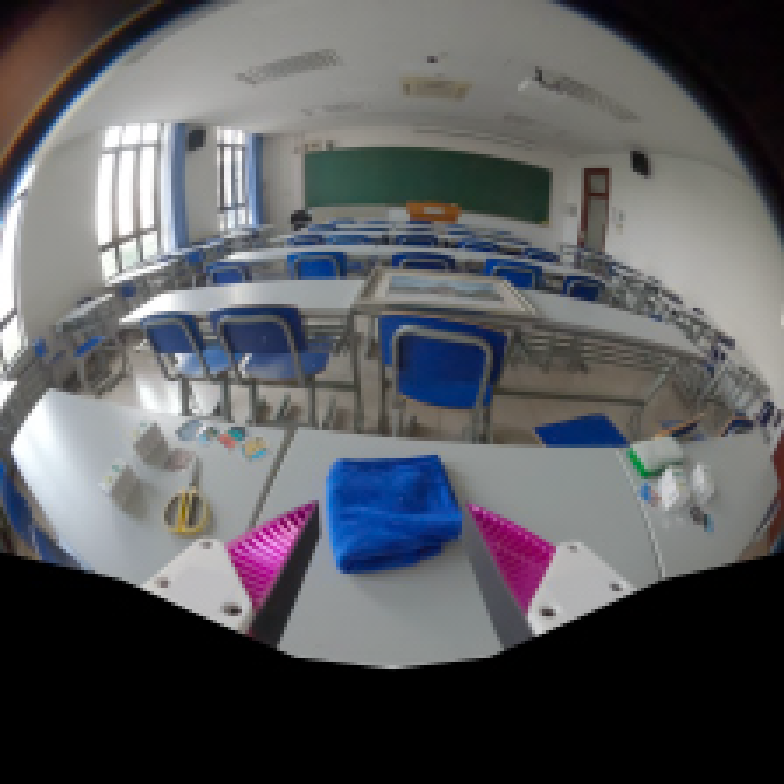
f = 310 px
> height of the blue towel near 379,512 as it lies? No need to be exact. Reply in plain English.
It's 4 cm tall.
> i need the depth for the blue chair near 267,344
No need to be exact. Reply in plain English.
It's about 105 cm away.
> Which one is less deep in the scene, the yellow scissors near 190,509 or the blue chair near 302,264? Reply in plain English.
It looks like the yellow scissors is nearer.
